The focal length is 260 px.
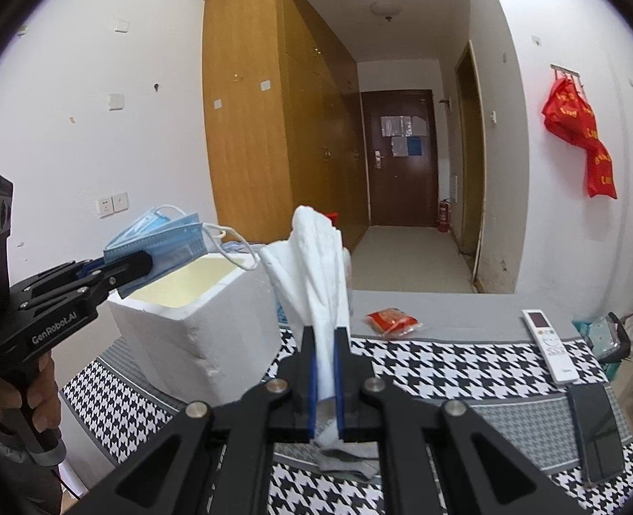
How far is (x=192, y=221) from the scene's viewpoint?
192 millimetres

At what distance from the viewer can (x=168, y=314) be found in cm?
22.5

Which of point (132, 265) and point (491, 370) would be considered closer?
point (132, 265)

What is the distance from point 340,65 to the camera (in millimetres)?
2323

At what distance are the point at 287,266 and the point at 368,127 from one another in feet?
12.624

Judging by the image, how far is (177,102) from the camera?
1218 mm

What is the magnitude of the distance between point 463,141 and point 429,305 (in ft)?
8.049

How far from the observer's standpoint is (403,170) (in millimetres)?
3475

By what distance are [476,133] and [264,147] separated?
2.063 meters

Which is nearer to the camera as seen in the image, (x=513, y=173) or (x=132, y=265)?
(x=132, y=265)

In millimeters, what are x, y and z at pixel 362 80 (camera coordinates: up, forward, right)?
(2603, 3175, 644)

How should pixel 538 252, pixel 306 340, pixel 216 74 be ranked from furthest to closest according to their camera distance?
pixel 216 74, pixel 538 252, pixel 306 340

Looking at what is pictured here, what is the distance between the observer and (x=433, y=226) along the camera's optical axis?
3.619 meters

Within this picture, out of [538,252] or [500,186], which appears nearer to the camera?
[538,252]

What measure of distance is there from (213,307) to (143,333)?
0.345 ft

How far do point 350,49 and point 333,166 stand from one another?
199.9cm

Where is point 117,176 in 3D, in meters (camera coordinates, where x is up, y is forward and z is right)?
(0.397, 0.958, -0.962)

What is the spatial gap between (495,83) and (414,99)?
2.300m

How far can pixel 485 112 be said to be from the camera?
137.2cm

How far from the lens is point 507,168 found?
115.5 cm

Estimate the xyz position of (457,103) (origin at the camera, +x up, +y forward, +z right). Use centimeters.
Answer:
(166.4, 216.4, 148.7)

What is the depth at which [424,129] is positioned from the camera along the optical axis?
10.335 ft

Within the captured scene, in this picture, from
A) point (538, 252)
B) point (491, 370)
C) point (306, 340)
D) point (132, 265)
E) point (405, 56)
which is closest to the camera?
point (306, 340)
